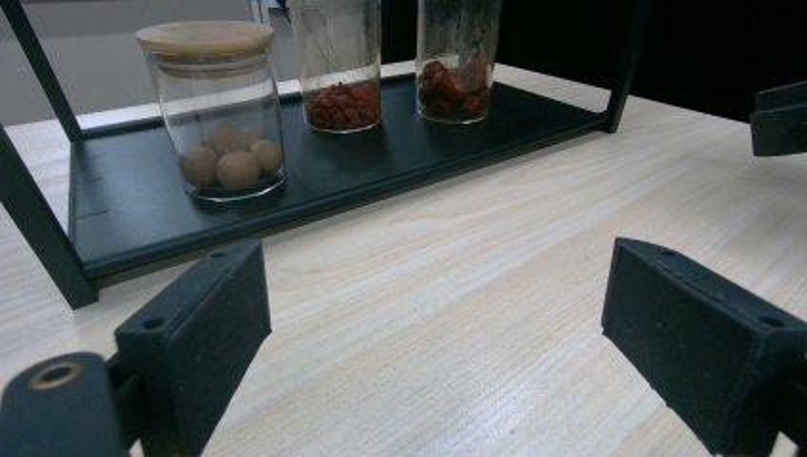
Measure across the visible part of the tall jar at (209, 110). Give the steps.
Physical size ≈ 6.0 cm
Endpoints: (162, 115), (278, 104)
Apparent size = √((278 − 162)² + (115 − 104)²) = 117 px
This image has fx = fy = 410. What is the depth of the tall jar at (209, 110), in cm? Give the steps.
Distance = focal length × physical size ÷ apparent size = 410 × 6.0 ÷ 117 = 21.0 cm
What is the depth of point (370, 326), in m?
0.17
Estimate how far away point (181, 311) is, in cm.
6.7
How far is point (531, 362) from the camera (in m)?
0.16
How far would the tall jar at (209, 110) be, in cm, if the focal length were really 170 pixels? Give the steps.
Distance = focal length × physical size ÷ apparent size = 170 × 6.0 ÷ 117 = 8.7 cm
